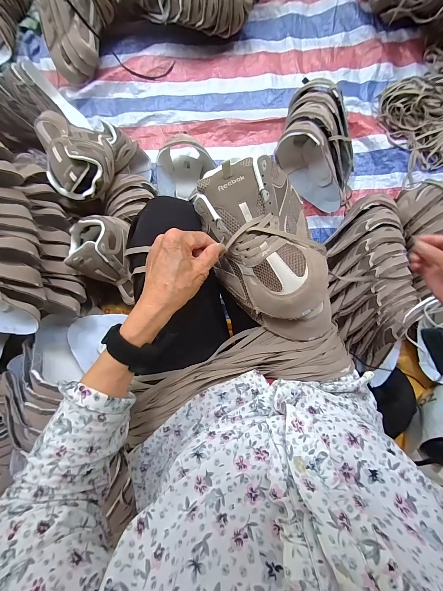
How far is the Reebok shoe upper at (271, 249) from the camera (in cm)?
34.0
